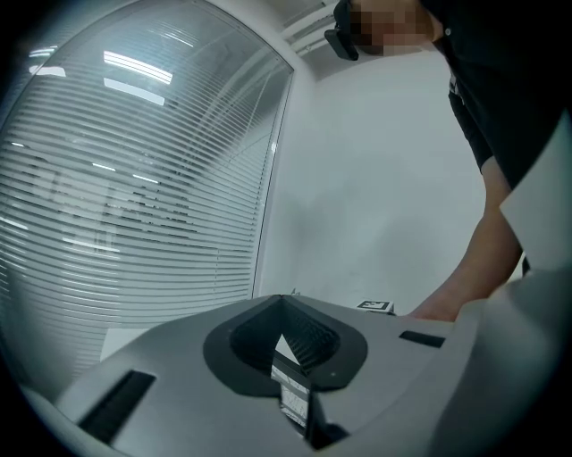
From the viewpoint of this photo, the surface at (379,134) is 55.4 centimetres away.
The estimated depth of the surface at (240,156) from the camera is 49.7 centimetres.
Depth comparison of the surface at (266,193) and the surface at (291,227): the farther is the surface at (291,227).
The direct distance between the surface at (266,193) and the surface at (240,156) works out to 18.9 centimetres.
